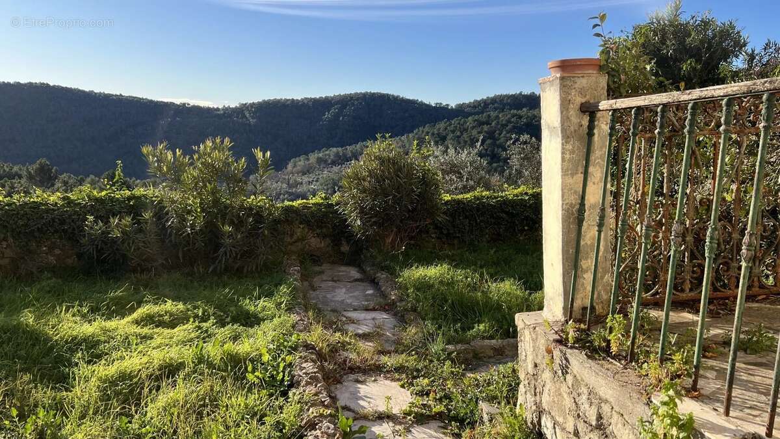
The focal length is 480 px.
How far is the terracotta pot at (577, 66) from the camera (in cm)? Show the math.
Endpoints: (547, 67), (600, 65)
Physical size: about 24.7 cm
Size in pixels = sqrt((600 - 547)^2 + (67 - 65)^2) = 53 px
Distance = focal length * physical size / size in pixels = 480 * 24.7 / 53 = 223.7 cm
